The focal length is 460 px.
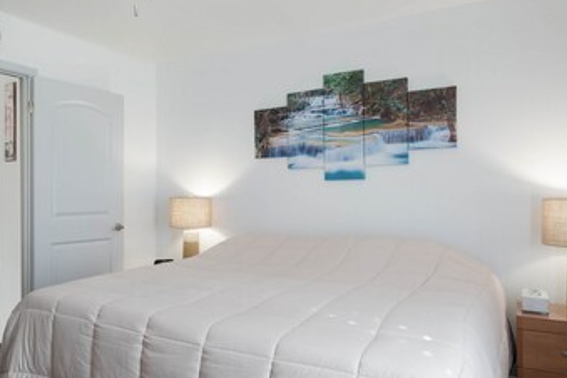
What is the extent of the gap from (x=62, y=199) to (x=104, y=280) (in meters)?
1.27

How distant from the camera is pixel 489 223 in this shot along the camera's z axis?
293 centimetres

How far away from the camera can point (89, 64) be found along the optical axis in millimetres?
3489

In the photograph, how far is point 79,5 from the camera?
2.81m

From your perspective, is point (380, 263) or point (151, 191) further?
point (151, 191)

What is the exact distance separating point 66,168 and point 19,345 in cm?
167

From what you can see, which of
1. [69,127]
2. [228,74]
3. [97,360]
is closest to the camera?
[97,360]

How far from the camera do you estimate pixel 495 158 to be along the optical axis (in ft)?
9.64

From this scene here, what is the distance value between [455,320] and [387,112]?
1.81 meters

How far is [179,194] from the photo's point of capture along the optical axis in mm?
3965

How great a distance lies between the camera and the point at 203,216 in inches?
142

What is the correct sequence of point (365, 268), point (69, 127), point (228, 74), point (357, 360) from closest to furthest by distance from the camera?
point (357, 360)
point (365, 268)
point (69, 127)
point (228, 74)

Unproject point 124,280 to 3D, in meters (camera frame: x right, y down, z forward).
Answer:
(-0.80, 0.46, 2.20)

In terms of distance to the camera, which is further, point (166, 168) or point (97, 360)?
point (166, 168)

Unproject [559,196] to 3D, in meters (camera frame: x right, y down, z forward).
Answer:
(1.54, 0.05, 2.78)

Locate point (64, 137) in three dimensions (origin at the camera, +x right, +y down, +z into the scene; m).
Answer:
(-1.60, -0.37, 3.18)

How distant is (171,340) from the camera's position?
1530 millimetres

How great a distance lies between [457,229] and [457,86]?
2.98 ft

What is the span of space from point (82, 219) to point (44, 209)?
1.07ft

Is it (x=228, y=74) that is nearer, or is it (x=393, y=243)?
(x=393, y=243)

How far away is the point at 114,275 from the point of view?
2347 mm

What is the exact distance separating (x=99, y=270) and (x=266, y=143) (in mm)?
1633

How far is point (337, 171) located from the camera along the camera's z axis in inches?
131
